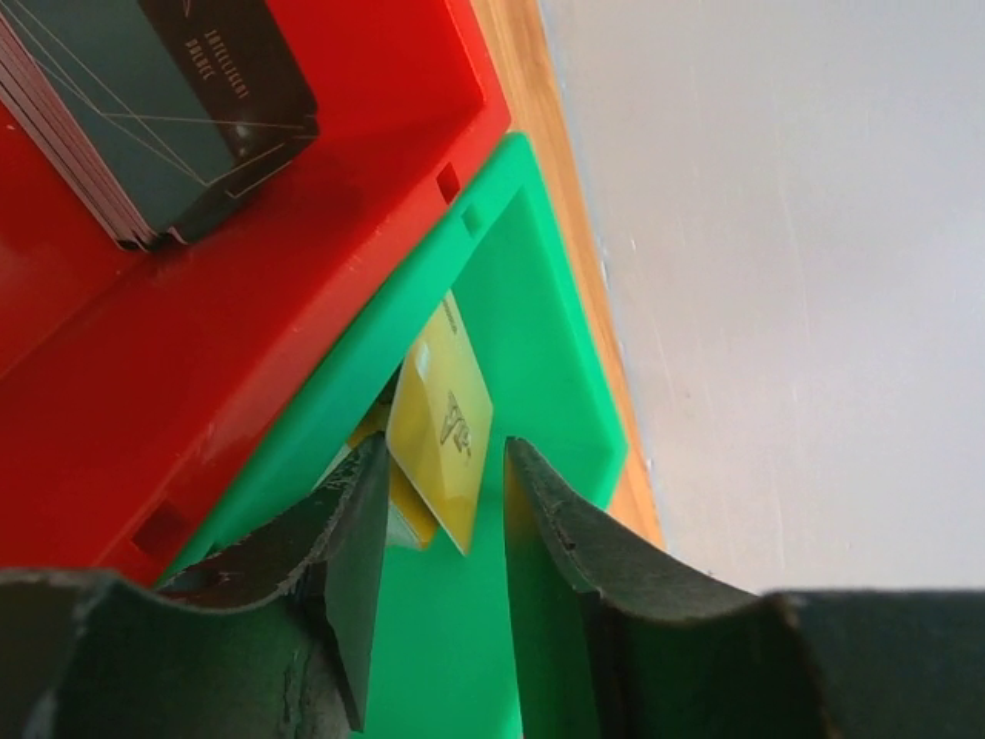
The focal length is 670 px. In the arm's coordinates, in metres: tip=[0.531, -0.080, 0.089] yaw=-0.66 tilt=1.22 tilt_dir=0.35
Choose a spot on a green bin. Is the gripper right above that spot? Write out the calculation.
Green bin: at (442, 693)
Where the gripper would land: (243, 439)
Error right in the image ≈ 0.027 m
Error up in the image ≈ -0.069 m
Image right, in the arm's axes = (cos(yaw), sin(yaw)) = (cos(-0.66), sin(-0.66)) = (0.790, -0.613)
Image up, in the arm's axes = (-sin(yaw), cos(yaw)) = (0.613, 0.790)
Move = error right × image right + error up × image up = 0.027 × (0.790, -0.613) + (-0.069) × (0.613, 0.790) = (-0.021, -0.071) m
Target = tip + move = (0.531, -0.080) + (-0.021, -0.071) = (0.510, -0.151) m
Length of the move = √((-0.021)² + (-0.071)²) = 0.074 m
Lined up (within 0.02 m)? 0.074 ≥ 0.02, so no
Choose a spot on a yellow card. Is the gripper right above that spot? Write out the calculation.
Yellow card: at (437, 473)
Where the gripper would land: (243, 439)
Error right in the image ≈ 0.022 m
Error up in the image ≈ -0.008 m
Image right, in the arm's axes = (cos(yaw), sin(yaw)) = (cos(-0.66), sin(-0.66)) = (0.790, -0.613)
Image up, in the arm's axes = (-sin(yaw), cos(yaw)) = (0.613, 0.790)
Move = error right × image right + error up × image up = 0.022 × (0.790, -0.613) + (-0.008) × (0.613, 0.790) = (0.012, -0.020) m
Target = tip + move = (0.531, -0.080) + (0.012, -0.020) = (0.543, -0.100) m
Length of the move = √(0.012² + (-0.020)²) = 0.023 m
Lined up (within 0.02 m)? 0.023 ≥ 0.02, so no
